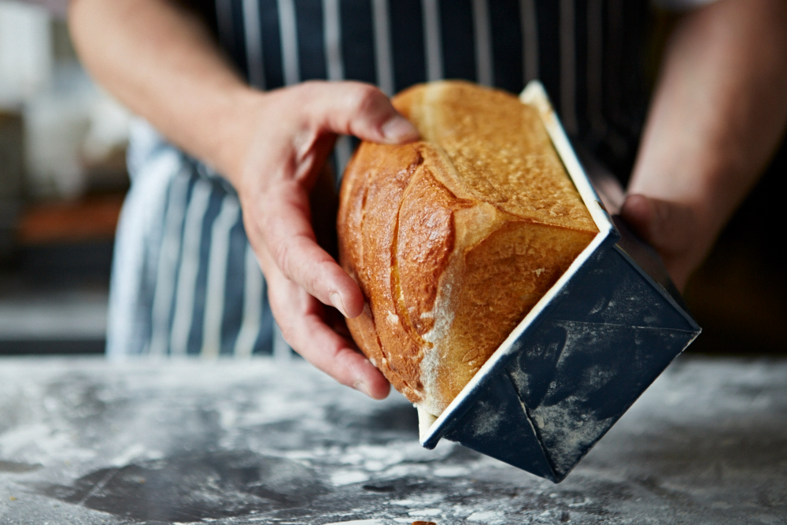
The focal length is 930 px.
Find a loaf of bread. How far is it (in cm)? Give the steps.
Position in the image: (456, 234)
Endpoints: (408, 397), (496, 90)
Size in the image = √((496 − 408)² + (397 − 90)²) = 319 px
Actual size ≈ 16.1 cm
Distance from the camera = focal length × actual size ÷ size in the image = 930 × 16.1 ÷ 319 = 46.9 cm
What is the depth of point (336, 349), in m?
0.508
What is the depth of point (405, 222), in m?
0.469
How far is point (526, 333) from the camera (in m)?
0.428
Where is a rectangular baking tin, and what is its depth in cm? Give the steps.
Position in the image: (571, 345)
Endpoints: (518, 465), (618, 191)
Size in the image = √((618 − 518)² + (465 − 191)²) = 292 px
Actual size ≈ 13.9 cm
Distance from the camera = focal length × actual size ÷ size in the image = 930 × 13.9 ÷ 292 = 44.3 cm
